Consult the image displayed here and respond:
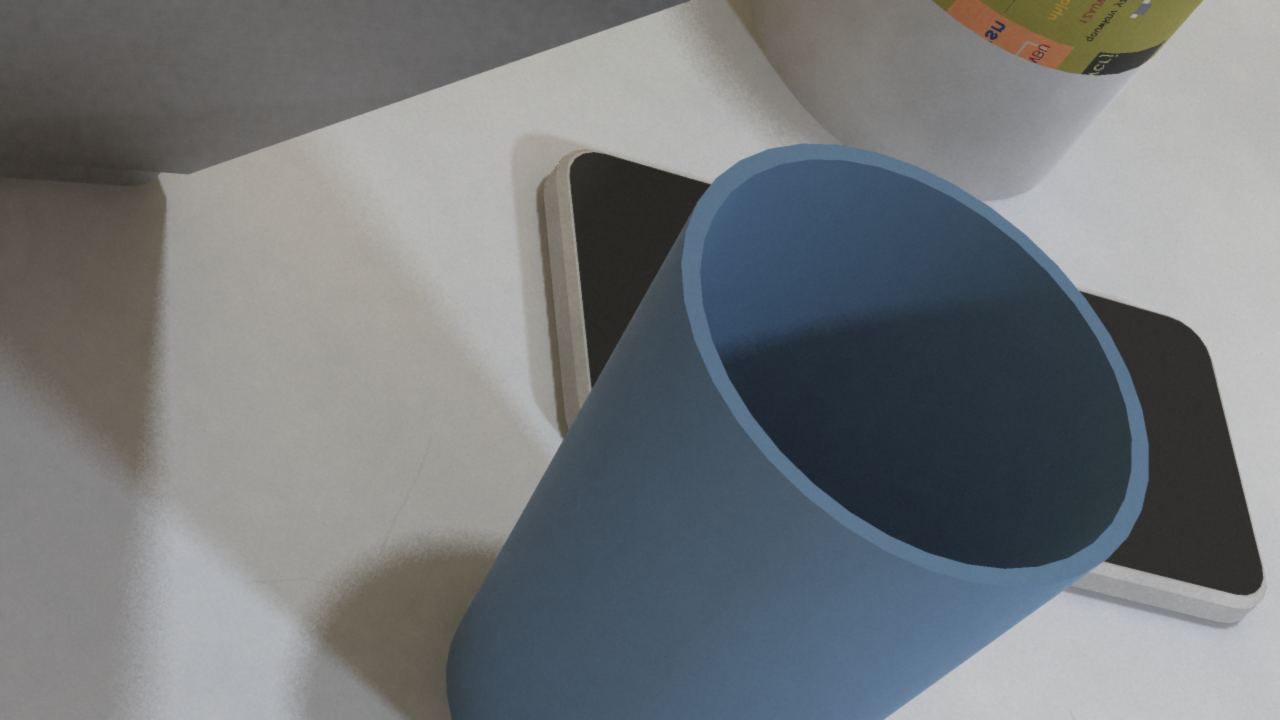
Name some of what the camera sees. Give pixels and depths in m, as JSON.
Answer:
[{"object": "cup", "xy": [872, 403], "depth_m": 0.546}]

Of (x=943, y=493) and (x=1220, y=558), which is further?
(x=1220, y=558)

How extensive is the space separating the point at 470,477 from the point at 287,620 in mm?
51

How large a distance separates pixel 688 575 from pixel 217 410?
0.357 ft

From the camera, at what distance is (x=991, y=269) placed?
52.8cm

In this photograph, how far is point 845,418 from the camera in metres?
0.549

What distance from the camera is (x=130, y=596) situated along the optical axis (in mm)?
533

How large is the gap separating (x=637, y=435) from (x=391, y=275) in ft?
0.402

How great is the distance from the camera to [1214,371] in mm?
688

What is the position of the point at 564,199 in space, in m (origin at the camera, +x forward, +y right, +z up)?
(0.626, -0.014, 0.029)

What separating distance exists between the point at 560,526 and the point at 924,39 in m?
0.187

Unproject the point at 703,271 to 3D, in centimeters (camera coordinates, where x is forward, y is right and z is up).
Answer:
(51.8, 1.0, 1.3)

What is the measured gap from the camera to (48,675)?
51.7 centimetres

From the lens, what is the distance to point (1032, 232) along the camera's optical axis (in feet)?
2.296

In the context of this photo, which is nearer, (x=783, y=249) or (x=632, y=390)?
(x=632, y=390)

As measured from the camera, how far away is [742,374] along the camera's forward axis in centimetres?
54.6

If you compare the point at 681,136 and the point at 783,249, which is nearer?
the point at 783,249

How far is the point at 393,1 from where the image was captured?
0.455 m
